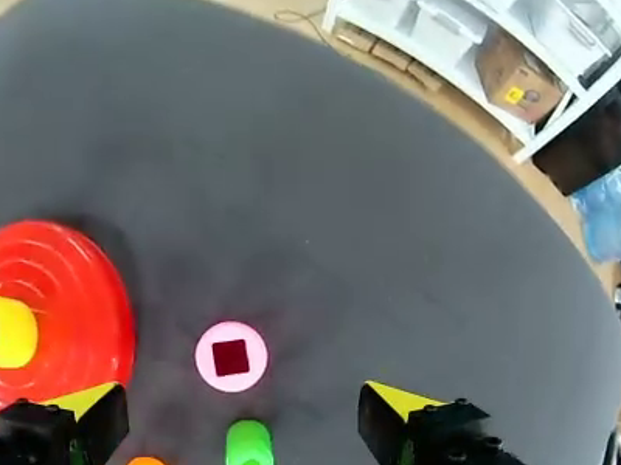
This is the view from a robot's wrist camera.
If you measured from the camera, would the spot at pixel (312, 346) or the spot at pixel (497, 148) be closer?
spot at pixel (312, 346)

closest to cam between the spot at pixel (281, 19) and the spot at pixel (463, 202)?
spot at pixel (463, 202)

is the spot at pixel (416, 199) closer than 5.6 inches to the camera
No.

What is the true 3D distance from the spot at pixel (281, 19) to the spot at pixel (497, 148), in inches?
45.6

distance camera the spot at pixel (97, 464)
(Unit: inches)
2.4

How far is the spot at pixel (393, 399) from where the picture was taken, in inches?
3.5

